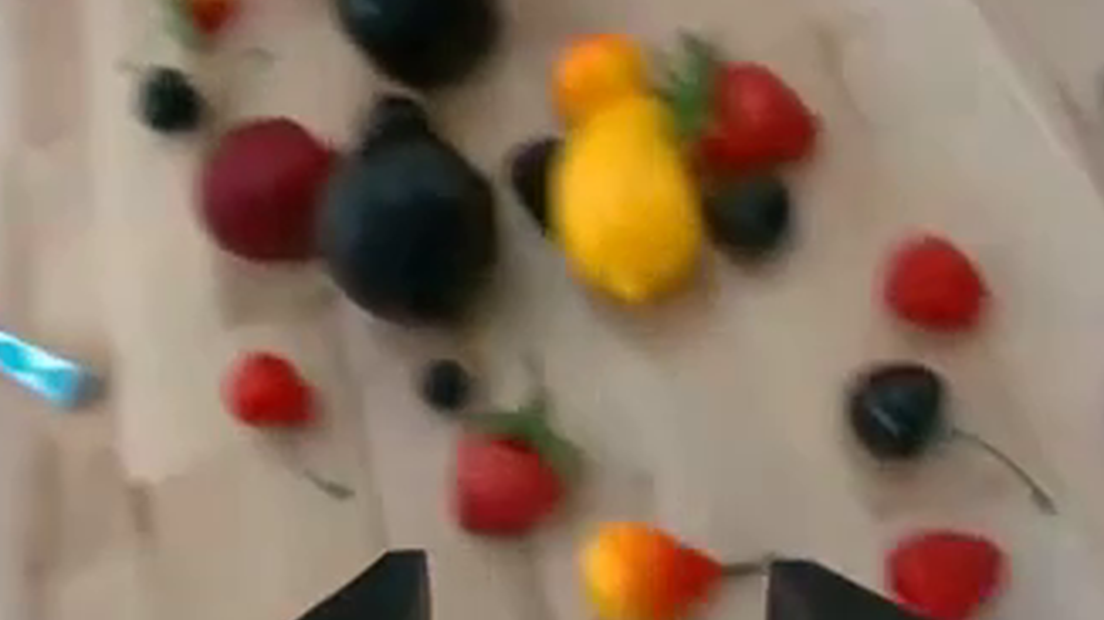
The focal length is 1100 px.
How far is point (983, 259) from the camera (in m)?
0.293
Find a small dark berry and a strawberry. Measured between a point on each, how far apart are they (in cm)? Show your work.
Small dark berry: at (171, 106), depth ≈ 41.5 cm
Strawberry: at (946, 564), depth ≈ 25.4 cm
Offset across the image ≈ 27.4 cm
Depth offset = 41.5 - 25.4 = 16.1 cm
Straight-line distance = sqrt(offset across the image^2 + depth offset^2) = sqrt(27.4^2 + 16.1^2) = 31.8 cm
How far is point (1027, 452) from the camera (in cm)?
27.0
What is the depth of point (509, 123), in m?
0.371
